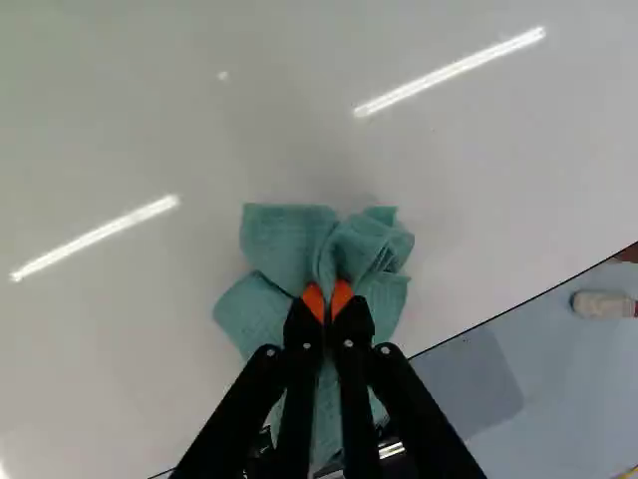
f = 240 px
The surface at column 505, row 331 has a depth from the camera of 99.1 cm.
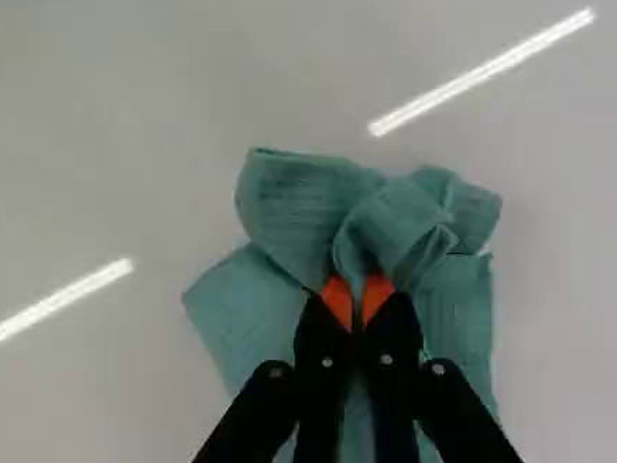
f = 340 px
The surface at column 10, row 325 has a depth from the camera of 24.7 cm.
